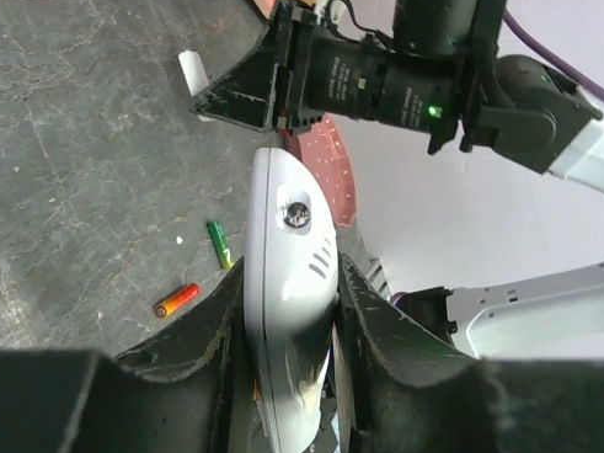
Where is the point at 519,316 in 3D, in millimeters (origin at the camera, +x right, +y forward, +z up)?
(211, 470, -87)

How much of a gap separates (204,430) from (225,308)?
39 millimetres

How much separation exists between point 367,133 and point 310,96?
0.462m

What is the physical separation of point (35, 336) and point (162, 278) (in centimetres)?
10.7

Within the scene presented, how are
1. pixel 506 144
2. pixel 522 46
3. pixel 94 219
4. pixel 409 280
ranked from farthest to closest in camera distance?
pixel 409 280, pixel 522 46, pixel 506 144, pixel 94 219

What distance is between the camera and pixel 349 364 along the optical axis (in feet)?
0.308

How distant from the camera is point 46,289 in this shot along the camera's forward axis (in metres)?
0.265

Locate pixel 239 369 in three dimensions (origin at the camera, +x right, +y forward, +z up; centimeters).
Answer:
(-1.2, 9.4, -2.7)

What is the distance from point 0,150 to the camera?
0.259m

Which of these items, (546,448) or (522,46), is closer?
(546,448)

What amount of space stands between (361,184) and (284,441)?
28.58 inches

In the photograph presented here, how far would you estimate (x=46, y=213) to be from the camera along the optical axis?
0.904ft

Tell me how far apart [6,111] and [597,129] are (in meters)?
0.377

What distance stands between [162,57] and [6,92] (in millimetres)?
172

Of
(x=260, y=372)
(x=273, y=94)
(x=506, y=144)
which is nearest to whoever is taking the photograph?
(x=260, y=372)

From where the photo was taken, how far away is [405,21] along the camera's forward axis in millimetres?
312

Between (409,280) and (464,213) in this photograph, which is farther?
(409,280)

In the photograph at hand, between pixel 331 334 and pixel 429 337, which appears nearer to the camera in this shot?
pixel 429 337

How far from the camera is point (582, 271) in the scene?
469 millimetres

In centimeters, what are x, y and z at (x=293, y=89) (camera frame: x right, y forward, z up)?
(-0.6, 35.6, 10.3)

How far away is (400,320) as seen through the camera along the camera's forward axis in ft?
0.312

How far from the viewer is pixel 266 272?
0.321 ft

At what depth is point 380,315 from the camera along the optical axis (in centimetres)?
9.8
